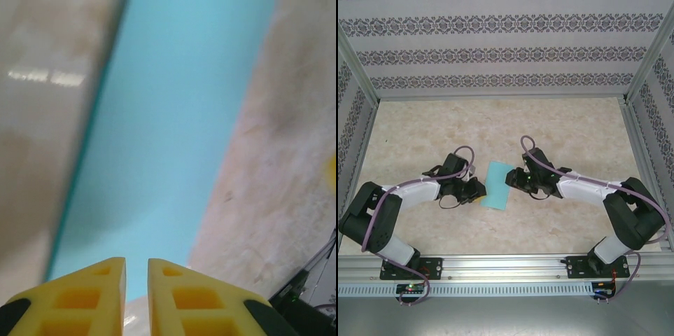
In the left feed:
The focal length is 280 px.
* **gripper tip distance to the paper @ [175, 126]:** 6.5 centimetres
